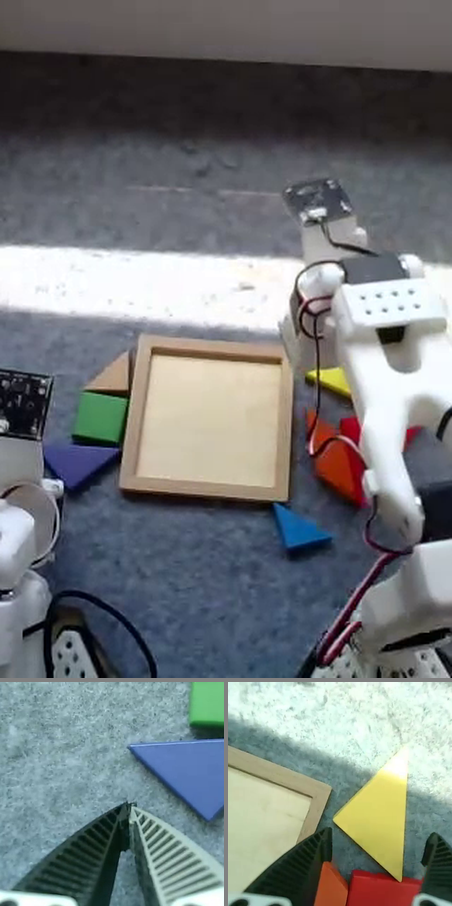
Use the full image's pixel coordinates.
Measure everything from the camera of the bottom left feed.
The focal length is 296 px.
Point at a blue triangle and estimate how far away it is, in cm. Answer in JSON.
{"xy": [210, 769], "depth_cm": 11.6}
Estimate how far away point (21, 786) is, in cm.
13.1
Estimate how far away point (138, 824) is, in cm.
10.7
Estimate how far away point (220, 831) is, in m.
0.12
